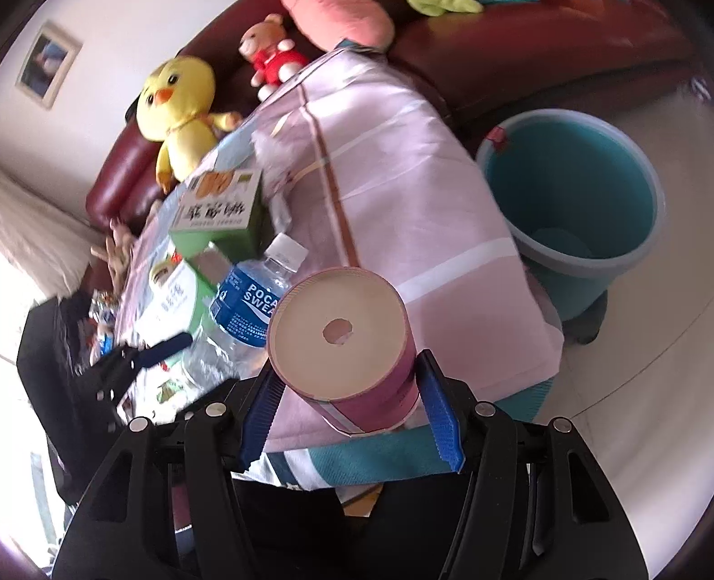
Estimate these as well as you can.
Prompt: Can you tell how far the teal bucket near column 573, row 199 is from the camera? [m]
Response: 0.329

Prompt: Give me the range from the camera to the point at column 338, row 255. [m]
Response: 0.237

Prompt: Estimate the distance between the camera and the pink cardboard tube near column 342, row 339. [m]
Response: 0.099

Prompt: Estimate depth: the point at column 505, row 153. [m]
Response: 0.288

